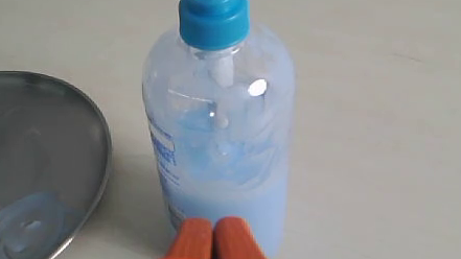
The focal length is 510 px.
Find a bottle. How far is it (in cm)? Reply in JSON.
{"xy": [219, 74], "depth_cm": 25.8}
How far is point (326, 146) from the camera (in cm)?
46.4
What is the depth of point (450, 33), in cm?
55.8
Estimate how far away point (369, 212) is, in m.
0.415
